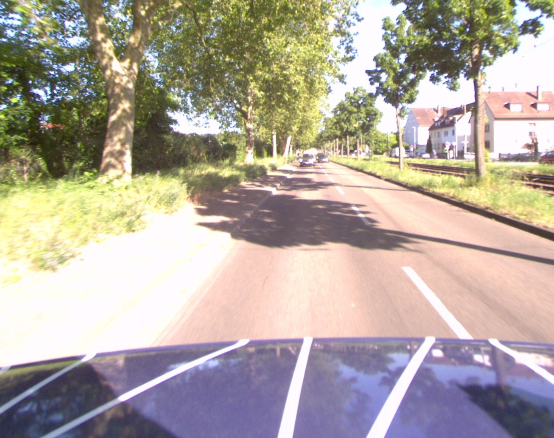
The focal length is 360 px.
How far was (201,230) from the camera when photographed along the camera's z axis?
7995mm

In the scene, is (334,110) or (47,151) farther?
(334,110)

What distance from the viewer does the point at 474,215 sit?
28.3ft

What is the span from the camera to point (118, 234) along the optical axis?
6.91 metres

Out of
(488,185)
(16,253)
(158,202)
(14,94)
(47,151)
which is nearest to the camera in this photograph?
(16,253)

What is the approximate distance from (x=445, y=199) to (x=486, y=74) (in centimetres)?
432

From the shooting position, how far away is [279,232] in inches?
315

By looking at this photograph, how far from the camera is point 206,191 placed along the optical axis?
12382 millimetres

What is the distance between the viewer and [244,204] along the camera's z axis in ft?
38.2

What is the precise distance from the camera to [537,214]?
7738 millimetres

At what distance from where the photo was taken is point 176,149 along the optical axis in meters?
27.0

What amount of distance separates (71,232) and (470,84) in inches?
473

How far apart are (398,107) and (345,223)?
46.2ft

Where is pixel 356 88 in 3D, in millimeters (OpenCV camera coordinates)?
(9285, -14922, 39076)

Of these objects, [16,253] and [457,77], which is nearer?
[16,253]

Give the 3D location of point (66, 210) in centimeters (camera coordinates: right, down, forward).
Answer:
(-357, -20, 663)

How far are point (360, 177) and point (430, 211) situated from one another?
541 inches

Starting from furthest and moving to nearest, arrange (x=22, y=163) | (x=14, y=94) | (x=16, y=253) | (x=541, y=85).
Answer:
(x=541, y=85), (x=22, y=163), (x=14, y=94), (x=16, y=253)

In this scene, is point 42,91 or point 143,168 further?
point 143,168

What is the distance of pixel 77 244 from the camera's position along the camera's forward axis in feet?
19.7

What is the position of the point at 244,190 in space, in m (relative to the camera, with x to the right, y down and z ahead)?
(-1.30, -1.26, 15.75)

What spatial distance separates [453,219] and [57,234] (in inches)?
327

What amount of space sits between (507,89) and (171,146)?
60.0 meters
